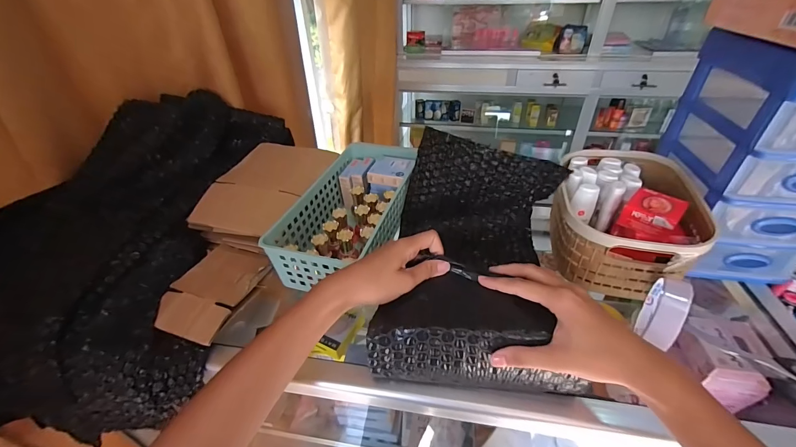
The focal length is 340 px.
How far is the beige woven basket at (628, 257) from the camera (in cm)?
46.5
